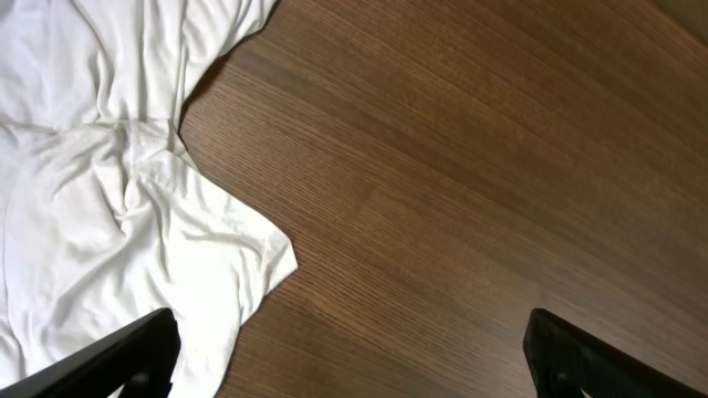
> You're trying to reach the white shirt @ (100, 199). Move left or right?
left
> Still short of the white shirt @ (100, 199) after the jaws advance 50 mm straight ahead?
yes
